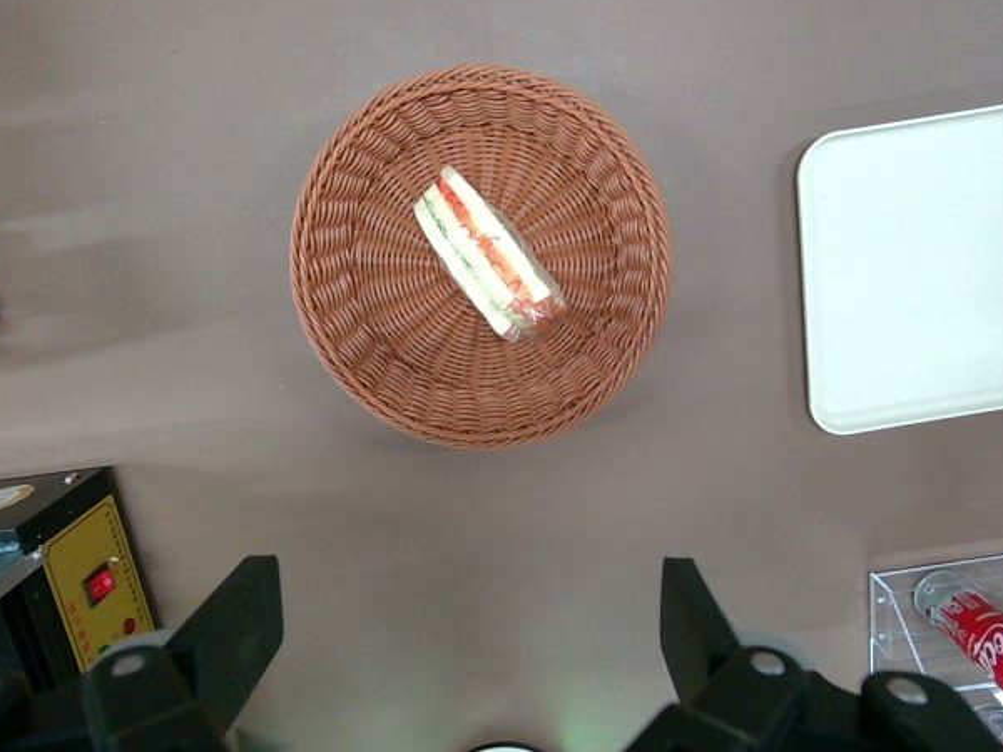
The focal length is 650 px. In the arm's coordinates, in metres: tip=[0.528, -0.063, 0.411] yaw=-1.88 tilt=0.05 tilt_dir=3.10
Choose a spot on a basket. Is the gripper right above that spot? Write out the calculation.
Basket: pixel (395, 330)
Spot straight below the gripper: (501, 319)
Gap right in the picture ≈ -0.090 m
Gap up in the picture ≈ -0.006 m
Picture right, in the arm's axes = (cos(yaw), sin(yaw)) = (cos(-1.88), sin(-1.88)) = (-0.304, -0.953)
Picture up, in the arm's axes = (-sin(yaw), cos(yaw)) = (0.953, -0.304)
Move = gap right × picture right + gap up × picture up = -0.090 × (-0.304, -0.953) + (-0.006) × (0.953, -0.304) = (0.022, 0.088) m
Goal = tip + move = (0.528, -0.063) + (0.022, 0.088) = (0.550, 0.025) m
Length of the move = √(0.022² + 0.088²) = 0.091 m
Lined up (within 0.02 m)? 0.091 ≥ 0.02, so no
